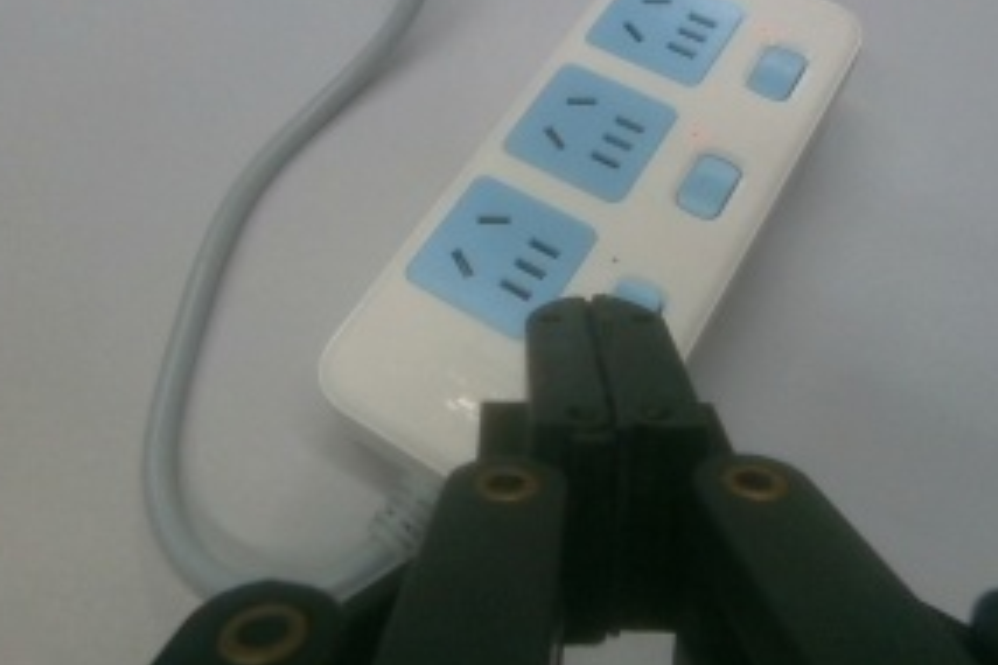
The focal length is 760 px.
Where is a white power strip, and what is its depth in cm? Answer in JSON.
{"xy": [604, 152], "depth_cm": 18.9}
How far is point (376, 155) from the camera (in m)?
0.228
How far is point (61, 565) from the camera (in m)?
0.179
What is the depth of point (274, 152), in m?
0.224
